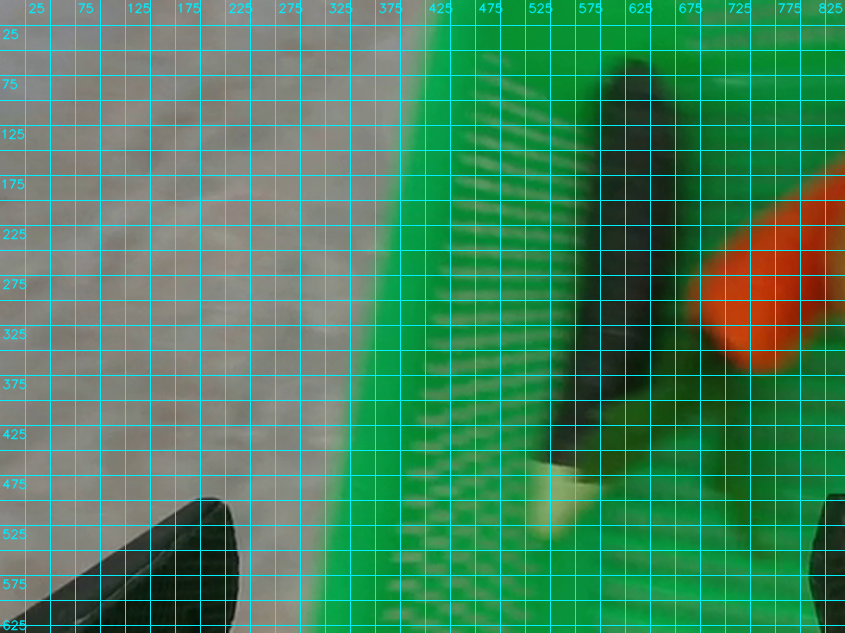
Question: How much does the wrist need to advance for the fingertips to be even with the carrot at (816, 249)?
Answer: about 14.2 cm

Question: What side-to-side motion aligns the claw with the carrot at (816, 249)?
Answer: 9.0 cm to the right

